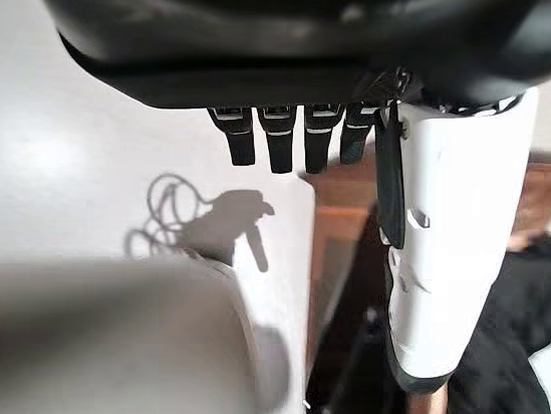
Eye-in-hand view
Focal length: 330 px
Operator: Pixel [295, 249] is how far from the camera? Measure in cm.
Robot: 62.8 centimeters
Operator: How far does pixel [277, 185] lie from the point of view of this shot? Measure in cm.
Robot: 63.1 centimeters
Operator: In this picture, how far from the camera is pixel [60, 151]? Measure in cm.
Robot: 55.7 centimeters
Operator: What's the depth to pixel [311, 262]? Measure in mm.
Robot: 633 millimeters
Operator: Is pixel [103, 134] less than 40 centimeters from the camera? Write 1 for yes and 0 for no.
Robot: 0
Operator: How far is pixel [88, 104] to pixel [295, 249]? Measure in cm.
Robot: 44.1 centimeters
